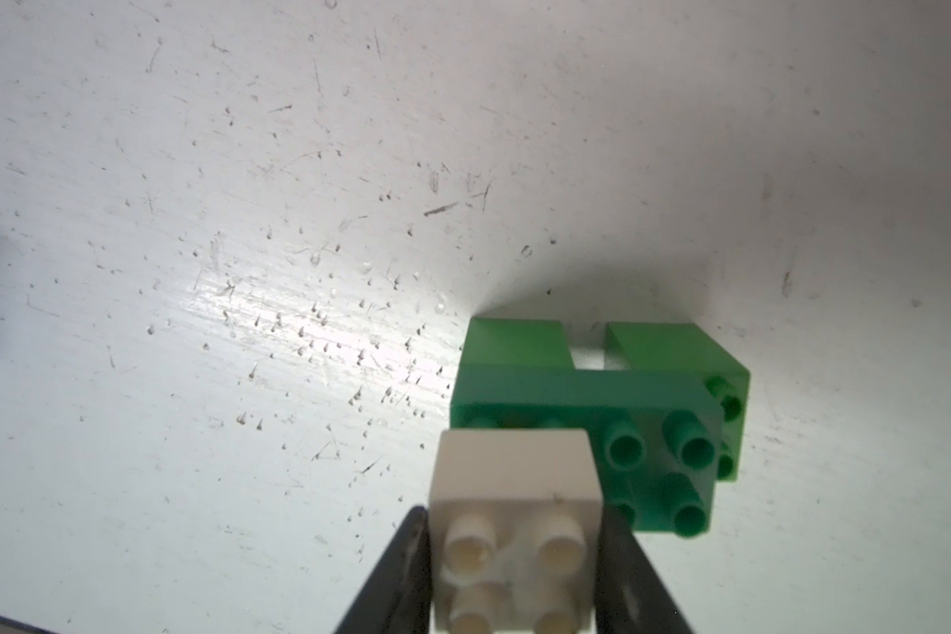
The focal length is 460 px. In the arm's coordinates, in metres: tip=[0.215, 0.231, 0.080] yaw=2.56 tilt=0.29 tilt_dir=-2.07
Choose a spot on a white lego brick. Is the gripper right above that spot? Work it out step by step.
White lego brick: at (514, 490)
Spot straight below the gripper: (515, 531)
Error right in the picture ≈ 0.000 m
Error up in the picture ≈ 0.017 m
Picture right, in the arm's axes = (cos(yaw), sin(yaw)) = (cos(2.56), sin(2.56)) = (-0.836, 0.549)
Picture up, in the arm's axes = (-sin(yaw), cos(yaw)) = (-0.549, -0.836)
Move = error right × picture right + error up × picture up = 0.000 × (-0.836, 0.549) + 0.017 × (-0.549, -0.836) = (-0.009, -0.014) m
Goal = tip + move = (0.215, 0.231) + (-0.009, -0.014) = (0.206, 0.217) m
Length of the move = √((-0.009)² + (-0.014)²) = 0.017 m
Lined up (within 0.02 m)? 0.017 < 0.02, so yes
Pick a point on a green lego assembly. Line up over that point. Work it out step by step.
Green lego assembly: at (651, 413)
Spot straight below the gripper: (515, 531)
Error right in the picture ≈ 0.032 m
Error up in the picture ≈ 0.015 m
Picture right, in the arm's axes = (cos(yaw), sin(yaw)) = (cos(2.56), sin(2.56)) = (-0.836, 0.549)
Picture up, in the arm's axes = (-sin(yaw), cos(yaw)) = (-0.549, -0.836)
Move = error right × picture right + error up × picture up = 0.032 × (-0.836, 0.549) + 0.015 × (-0.549, -0.836) = (-0.035, 0.005) m
Goal = tip + move = (0.215, 0.231) + (-0.035, 0.005) = (0.180, 0.236) m
Length of the move = √((-0.035)² + 0.005²) = 0.035 m
Lined up before moving (within 0.02 m)? 0.035 ≥ 0.02, so no
